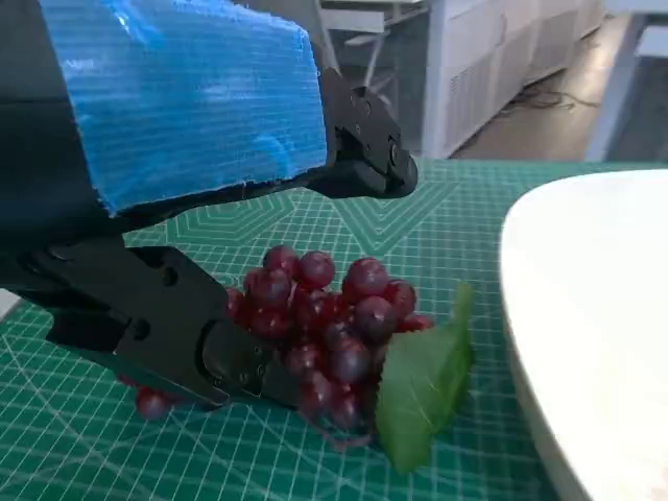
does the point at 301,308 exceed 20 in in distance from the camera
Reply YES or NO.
NO
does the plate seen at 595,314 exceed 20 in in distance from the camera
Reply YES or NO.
NO
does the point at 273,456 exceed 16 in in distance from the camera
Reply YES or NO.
NO
